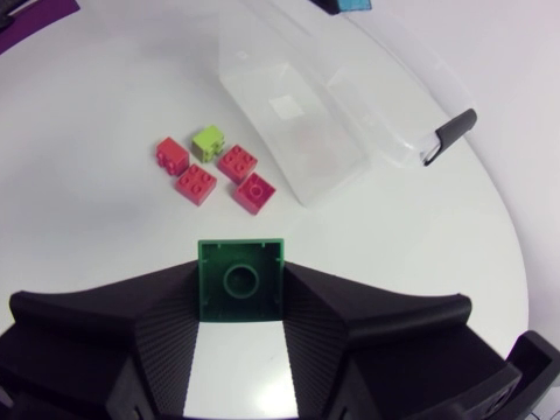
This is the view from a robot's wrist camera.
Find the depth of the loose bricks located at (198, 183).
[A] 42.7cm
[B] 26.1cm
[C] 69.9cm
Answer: [B] 26.1cm
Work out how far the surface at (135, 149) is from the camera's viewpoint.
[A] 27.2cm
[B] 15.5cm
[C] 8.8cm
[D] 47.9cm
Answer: [A] 27.2cm
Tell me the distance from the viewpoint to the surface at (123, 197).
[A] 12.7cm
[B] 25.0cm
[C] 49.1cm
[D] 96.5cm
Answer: [B] 25.0cm
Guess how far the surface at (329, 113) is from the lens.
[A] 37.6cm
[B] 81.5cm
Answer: [A] 37.6cm
